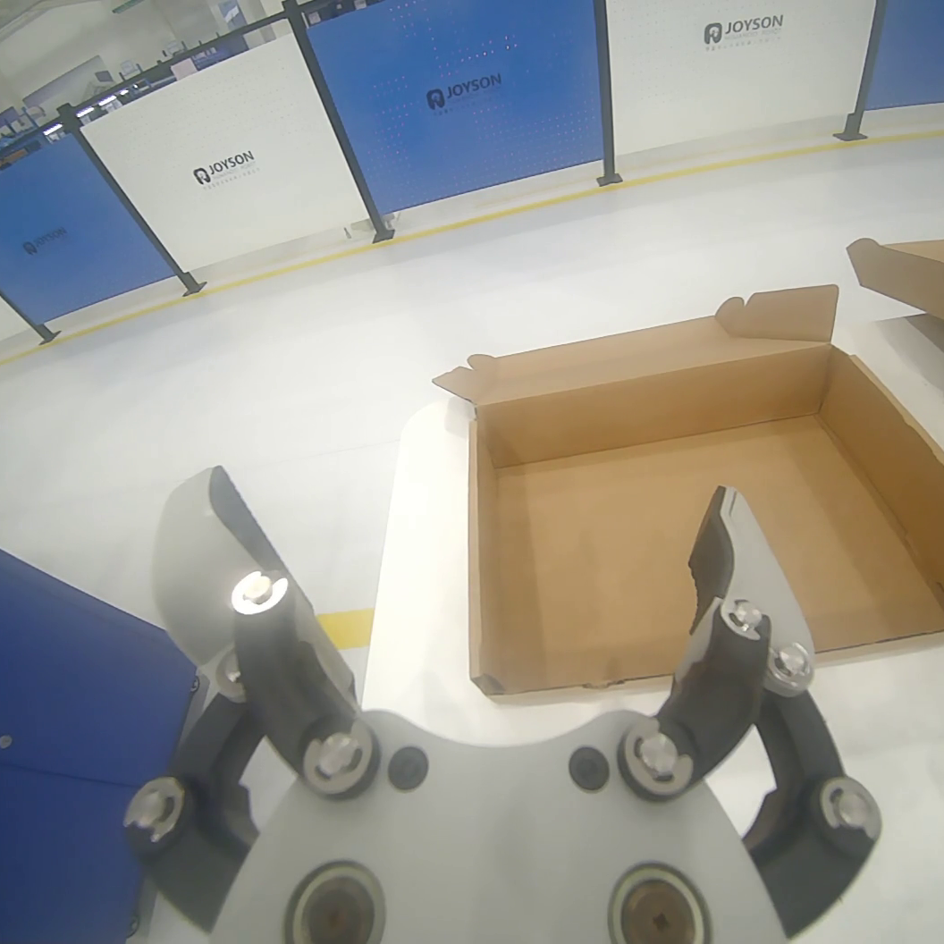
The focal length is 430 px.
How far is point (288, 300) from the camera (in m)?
2.521
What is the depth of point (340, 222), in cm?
277.4
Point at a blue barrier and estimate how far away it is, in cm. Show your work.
Position in the image: (453, 96)
Edge pixels: (341, 118), (596, 54)
Size in the image = √((596 - 341)² + (118 - 54)²) = 263 px
Real size ≈ 143.9 cm
Depth = focal length × real size / size in the image = 430 × 143.9 / 263 = 235.3 cm
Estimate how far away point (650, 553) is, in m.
0.333
